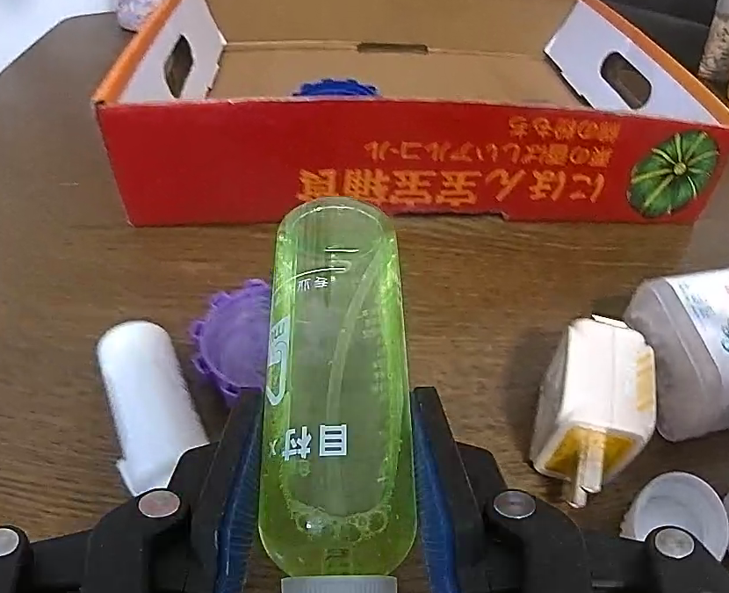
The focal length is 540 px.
(1) For this image, determine the depth of point [539, 478]. Answer in cm. Leave out the unit.
Solution: 17.7
(2) Measure point [515, 90] to point [55, 526], straight line. Answer in cm. Leave out the unit.
Solution: 39.1
(3) Is point [55, 526] less than 30 centimetres from the camera? (Y/N)
Solution: Y.
(4) How much more remote from the camera is point [661, 451] than point [302, 463] in cm? Leave out the unit.
Solution: 8.6
(5) how far away is point [313, 538] from the camera in this shot
Answer in cm. Leave out the unit.
Solution: 9.3
(6) Can you tell me whether point [515, 90] or point [691, 216] is closer to the camera?
Solution: point [691, 216]
